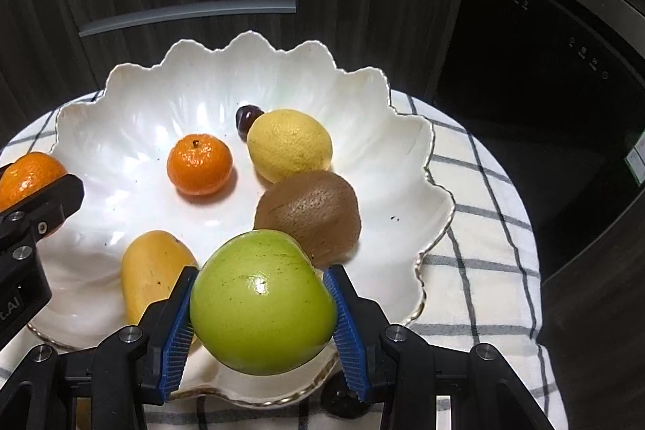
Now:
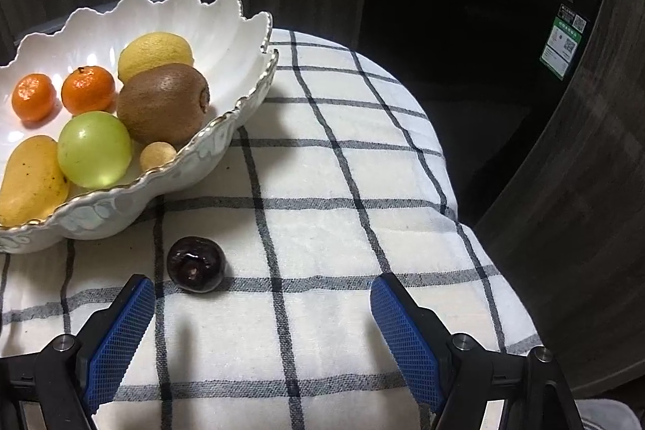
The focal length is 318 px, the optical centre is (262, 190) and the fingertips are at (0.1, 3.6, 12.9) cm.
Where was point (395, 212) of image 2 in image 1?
[499, 339]
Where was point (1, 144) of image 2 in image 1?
[101, 213]
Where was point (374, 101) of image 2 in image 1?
[492, 209]
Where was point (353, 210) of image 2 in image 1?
[469, 338]
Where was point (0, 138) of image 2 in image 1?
[97, 203]
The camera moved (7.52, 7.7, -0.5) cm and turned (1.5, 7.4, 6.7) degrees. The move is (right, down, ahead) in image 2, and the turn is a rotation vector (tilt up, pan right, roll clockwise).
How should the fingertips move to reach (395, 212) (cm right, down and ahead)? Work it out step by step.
Match in image 1: (499, 339)
Lens distortion: too large to triangulate
Depth: about 18.3 cm
Right of the camera: about 8.2 cm
Down from the camera: about 1.3 cm
Offset = (right, down, depth) - fingertips = (8.2, 1.3, 18.3) - (0.1, 3.6, 12.9) = (8.1, -2.3, 5.4) cm
Is that point where the fingertips would close? no
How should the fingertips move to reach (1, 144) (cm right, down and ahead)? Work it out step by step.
Match in image 1: (101, 213)
Lens distortion: too large to triangulate
Depth: about 21.1 cm
Right of the camera: about -23.4 cm
Down from the camera: about -4.1 cm
Offset = (right, down, depth) - fingertips = (-23.4, -4.1, 21.1) - (0.1, 3.6, 12.9) = (-23.5, -7.7, 8.2) cm
Is that point where the fingertips would close? no
